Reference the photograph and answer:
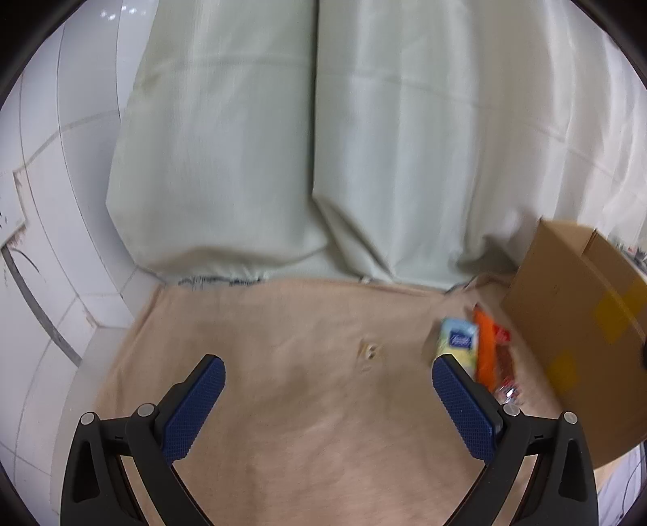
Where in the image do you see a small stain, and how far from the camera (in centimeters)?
[370, 352], 29.0 centimeters

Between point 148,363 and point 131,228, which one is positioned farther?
point 148,363

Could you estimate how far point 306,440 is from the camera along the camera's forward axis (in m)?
0.21

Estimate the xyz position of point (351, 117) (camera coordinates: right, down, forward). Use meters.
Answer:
(0.024, -0.169, 0.215)

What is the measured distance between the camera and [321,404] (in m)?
0.24

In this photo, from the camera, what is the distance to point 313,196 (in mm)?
284

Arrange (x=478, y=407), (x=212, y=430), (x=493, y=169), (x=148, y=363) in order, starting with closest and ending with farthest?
(x=478, y=407) < (x=212, y=430) < (x=148, y=363) < (x=493, y=169)

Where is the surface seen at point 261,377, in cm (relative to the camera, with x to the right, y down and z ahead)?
(-7.6, 10.8, 26.2)

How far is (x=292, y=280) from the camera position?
38.1 cm

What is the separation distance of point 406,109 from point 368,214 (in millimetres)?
142

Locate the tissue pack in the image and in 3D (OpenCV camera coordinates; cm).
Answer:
(457,342), at (15.6, 7.2, 26.8)

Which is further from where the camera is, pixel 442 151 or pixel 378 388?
pixel 442 151

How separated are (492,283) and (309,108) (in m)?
0.40

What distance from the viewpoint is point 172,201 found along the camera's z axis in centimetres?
21.6

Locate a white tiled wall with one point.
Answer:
(48, 202)

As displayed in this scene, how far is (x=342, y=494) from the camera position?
166 mm

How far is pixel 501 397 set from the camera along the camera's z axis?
0.23m

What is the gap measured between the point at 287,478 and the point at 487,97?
0.51m

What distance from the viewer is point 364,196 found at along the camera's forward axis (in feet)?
0.94

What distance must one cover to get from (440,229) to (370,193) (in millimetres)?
152
